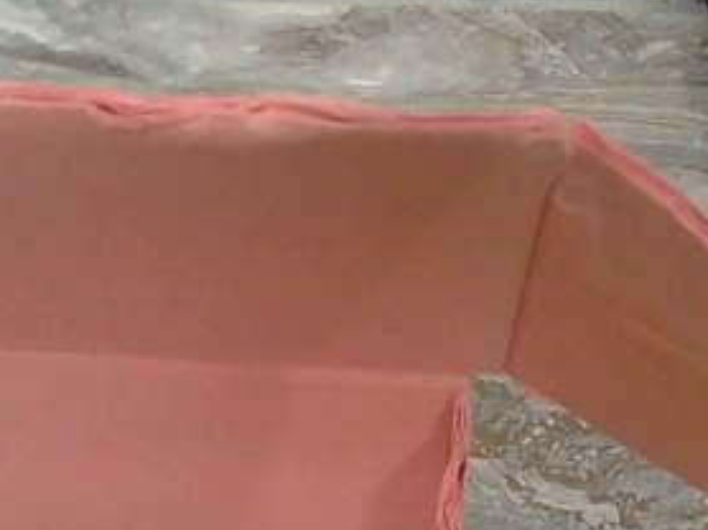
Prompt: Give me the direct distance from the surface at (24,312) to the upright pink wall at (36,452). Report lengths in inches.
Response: 0.8 in

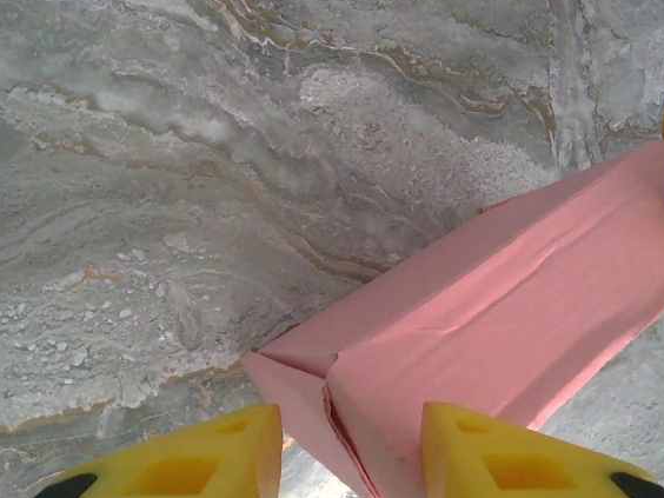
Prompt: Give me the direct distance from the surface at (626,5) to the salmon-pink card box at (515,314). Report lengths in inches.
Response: 12.8 in

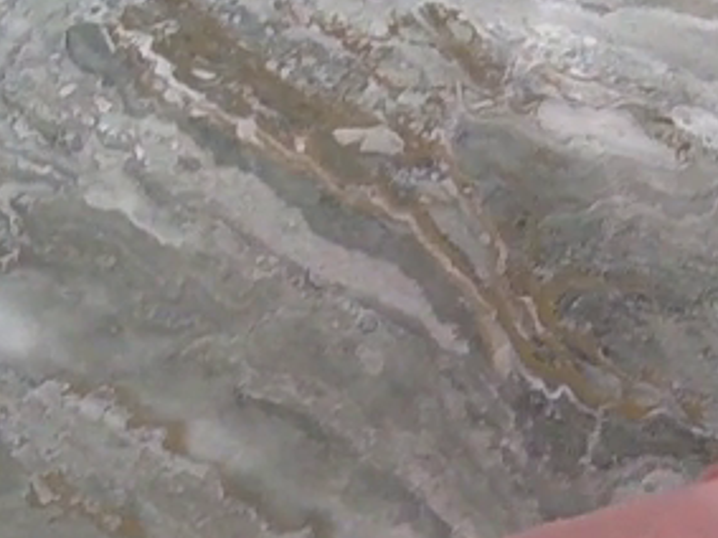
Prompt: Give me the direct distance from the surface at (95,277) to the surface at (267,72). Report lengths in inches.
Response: 2.7 in

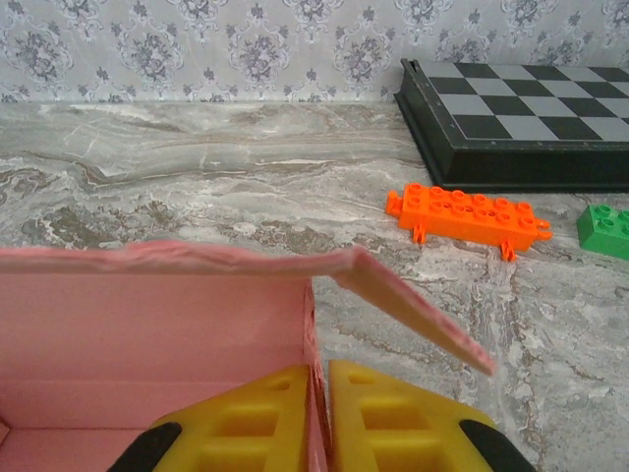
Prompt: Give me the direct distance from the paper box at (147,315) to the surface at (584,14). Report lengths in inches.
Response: 20.6 in

